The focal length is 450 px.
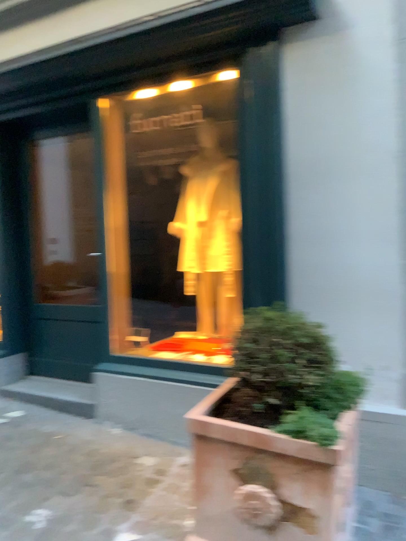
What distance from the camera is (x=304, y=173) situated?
2.27m

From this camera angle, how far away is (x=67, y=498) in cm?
206

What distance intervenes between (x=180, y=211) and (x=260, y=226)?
1058mm

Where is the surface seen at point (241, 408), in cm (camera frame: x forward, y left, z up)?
(177, -15, -56)

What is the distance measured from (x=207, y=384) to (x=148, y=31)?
1.97 metres

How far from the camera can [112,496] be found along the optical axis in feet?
6.82

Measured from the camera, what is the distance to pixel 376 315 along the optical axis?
2.21 metres

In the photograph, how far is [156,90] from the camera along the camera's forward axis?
2797mm

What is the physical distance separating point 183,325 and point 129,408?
657 mm

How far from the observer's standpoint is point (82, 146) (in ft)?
9.61

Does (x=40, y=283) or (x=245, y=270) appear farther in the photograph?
(x=40, y=283)

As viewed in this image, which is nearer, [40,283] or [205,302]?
[205,302]

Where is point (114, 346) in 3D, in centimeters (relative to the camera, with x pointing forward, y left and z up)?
(301, 59, -55)

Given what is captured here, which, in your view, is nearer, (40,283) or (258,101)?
(258,101)

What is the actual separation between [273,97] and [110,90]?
111 centimetres

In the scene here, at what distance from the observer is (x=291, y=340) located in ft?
5.65

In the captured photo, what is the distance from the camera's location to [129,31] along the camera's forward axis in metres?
2.45

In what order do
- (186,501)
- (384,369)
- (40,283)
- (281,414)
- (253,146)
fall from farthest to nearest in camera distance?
(40,283)
(253,146)
(384,369)
(186,501)
(281,414)

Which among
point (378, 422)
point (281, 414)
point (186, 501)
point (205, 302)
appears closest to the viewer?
point (281, 414)

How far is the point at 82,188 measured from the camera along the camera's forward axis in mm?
2895

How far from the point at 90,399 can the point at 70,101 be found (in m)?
1.95

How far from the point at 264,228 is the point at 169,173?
1.22 m

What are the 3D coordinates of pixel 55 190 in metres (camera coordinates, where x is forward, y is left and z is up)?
(3.56, 1.16, 0.59)
